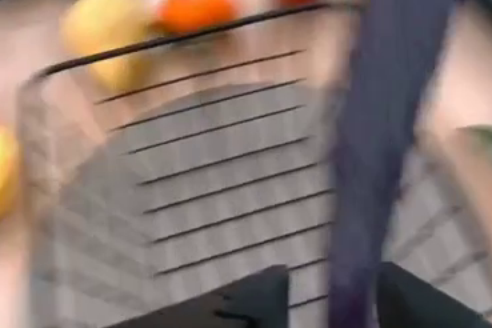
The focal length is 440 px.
Relative to the gripper, how far over to the left or right is the basket at <166, 174>? In centimeters, please. Left 11.4 centimeters.
What is the projected distance from the fingertips to the basket at <166, 174> along the approach direction? In centimeters, please. Roughly 27.9 centimeters.
